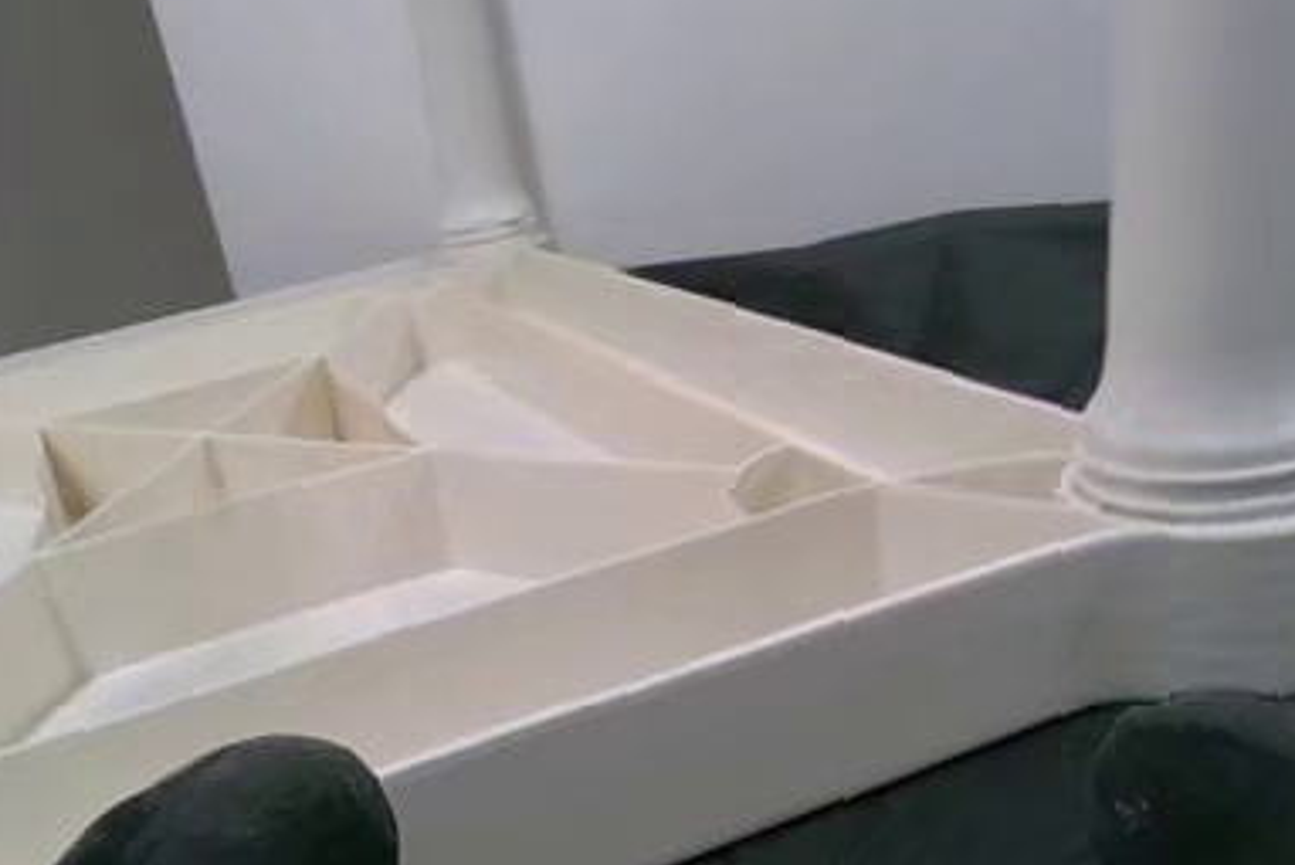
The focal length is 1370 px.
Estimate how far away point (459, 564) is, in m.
0.351
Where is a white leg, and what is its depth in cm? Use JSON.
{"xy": [459, 106], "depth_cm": 65.4}
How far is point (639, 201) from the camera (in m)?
0.661
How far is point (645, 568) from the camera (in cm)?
24.4
